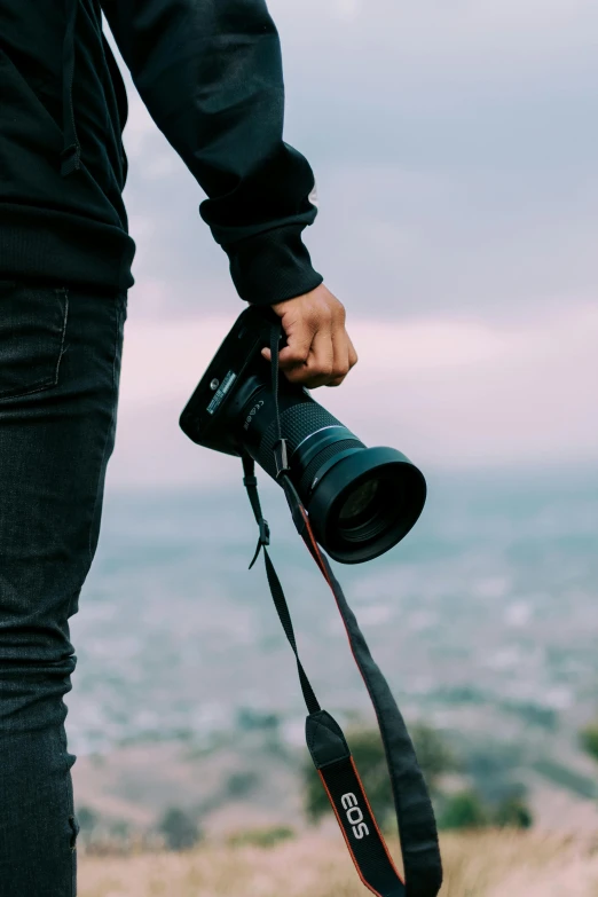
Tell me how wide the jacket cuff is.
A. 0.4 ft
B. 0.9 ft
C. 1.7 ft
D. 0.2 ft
D
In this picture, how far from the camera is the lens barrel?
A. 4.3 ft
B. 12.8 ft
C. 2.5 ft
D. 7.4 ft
A
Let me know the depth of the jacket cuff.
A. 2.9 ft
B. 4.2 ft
B
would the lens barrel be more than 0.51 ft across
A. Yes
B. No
B
